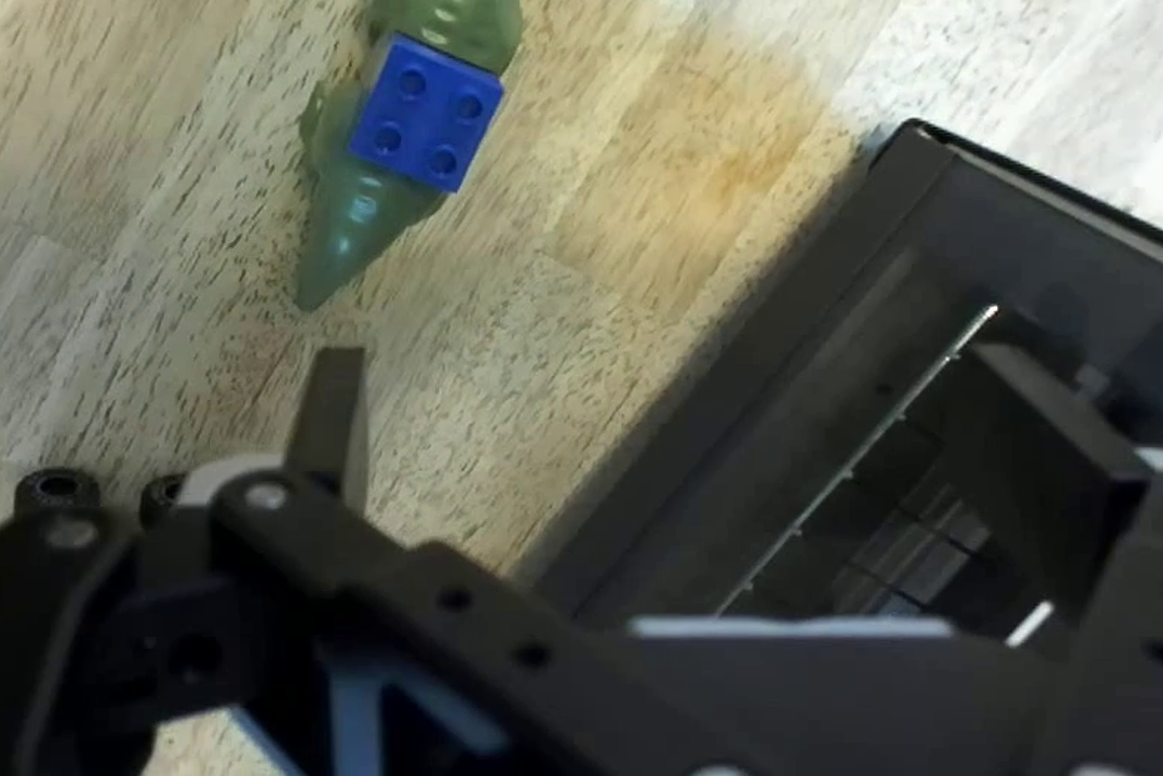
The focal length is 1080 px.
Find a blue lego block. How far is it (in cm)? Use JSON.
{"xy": [429, 107], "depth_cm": 29.1}
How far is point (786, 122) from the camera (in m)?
0.39
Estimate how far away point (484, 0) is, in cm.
30.0
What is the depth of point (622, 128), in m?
0.38
